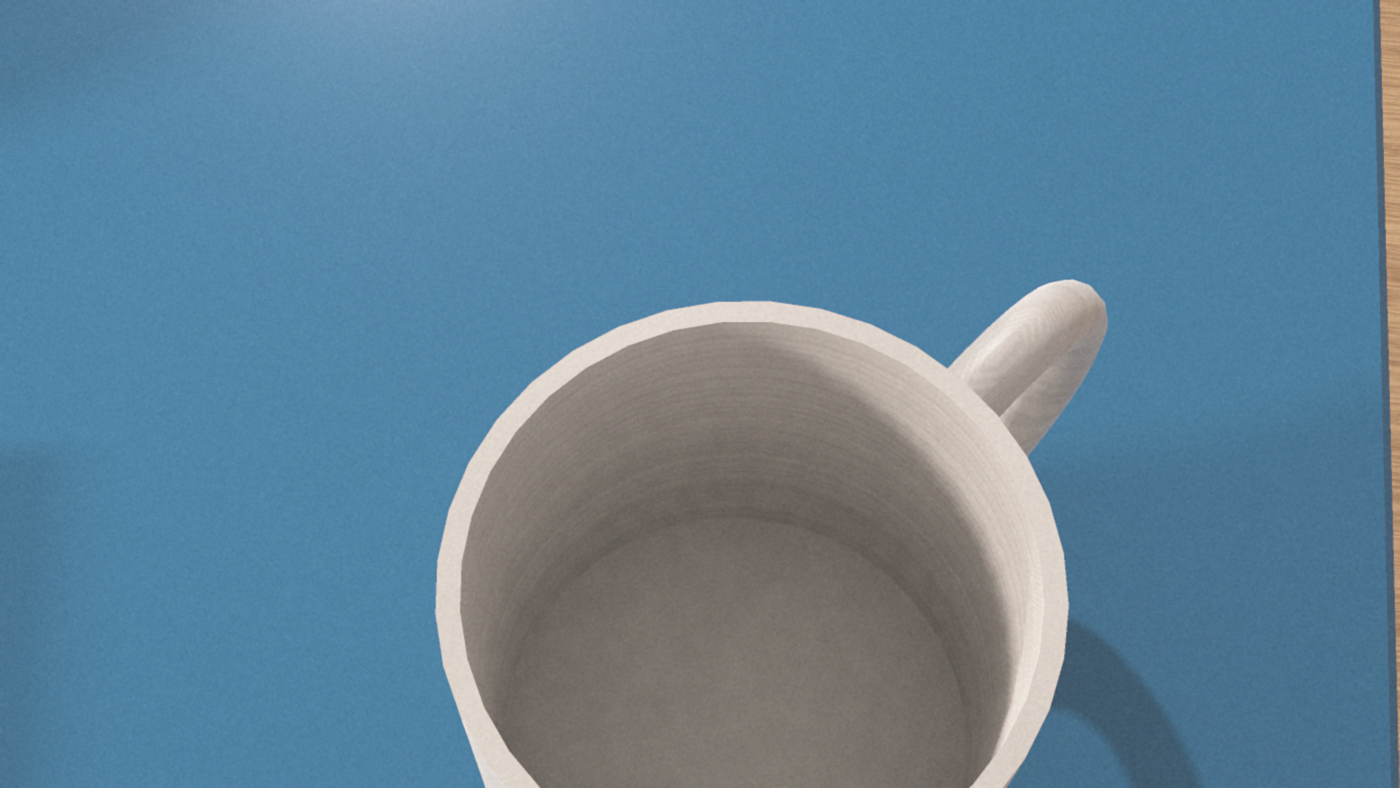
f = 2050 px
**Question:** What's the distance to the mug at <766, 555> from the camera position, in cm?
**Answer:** around 33.4 cm

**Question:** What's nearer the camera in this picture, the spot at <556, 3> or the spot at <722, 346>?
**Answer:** the spot at <722, 346>

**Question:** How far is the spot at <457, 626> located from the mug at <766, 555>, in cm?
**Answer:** around 9.1 cm

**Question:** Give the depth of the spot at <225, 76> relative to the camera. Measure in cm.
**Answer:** around 37.5 cm

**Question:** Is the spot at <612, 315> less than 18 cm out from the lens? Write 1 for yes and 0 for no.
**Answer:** 0

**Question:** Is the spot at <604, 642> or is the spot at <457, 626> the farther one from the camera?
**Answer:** the spot at <604, 642>

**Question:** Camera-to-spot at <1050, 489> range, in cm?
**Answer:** around 34.4 cm

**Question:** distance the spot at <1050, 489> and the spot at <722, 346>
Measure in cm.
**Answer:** around 9.0 cm

